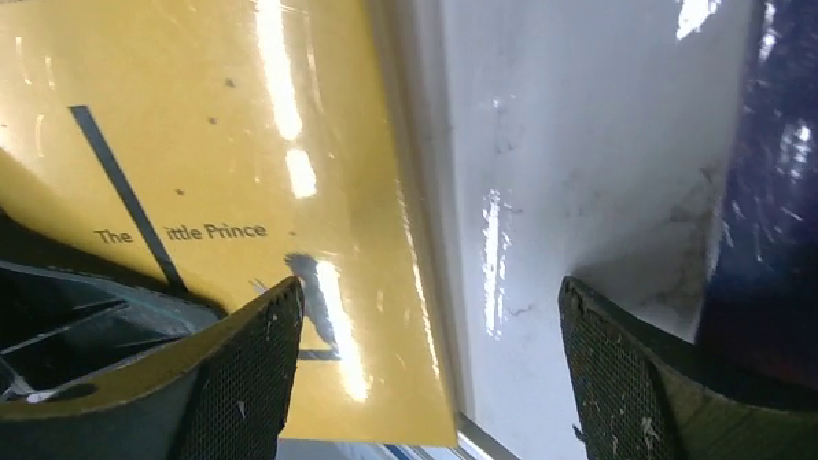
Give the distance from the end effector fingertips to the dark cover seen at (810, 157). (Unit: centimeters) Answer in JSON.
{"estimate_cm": 9.6}

